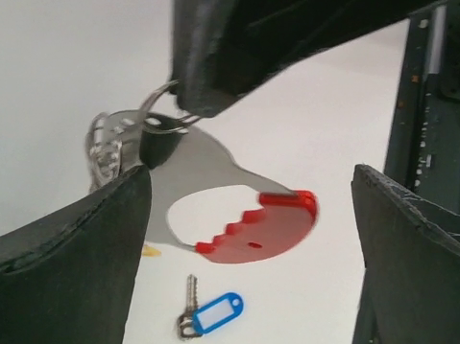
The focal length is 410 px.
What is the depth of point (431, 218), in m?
0.095
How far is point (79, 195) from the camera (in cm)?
42.3
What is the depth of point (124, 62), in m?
0.504
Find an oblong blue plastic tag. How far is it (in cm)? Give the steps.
Pixel: (221, 309)
Opposite edges: (194, 325), (241, 300)
Size in pixels = √((241 − 194)² + (325 − 300)²) = 53 px
Physical size ≈ 4.7 cm
Distance = focal length × physical size ÷ size in pixels = 410 × 4.7 ÷ 53 = 36.4 cm
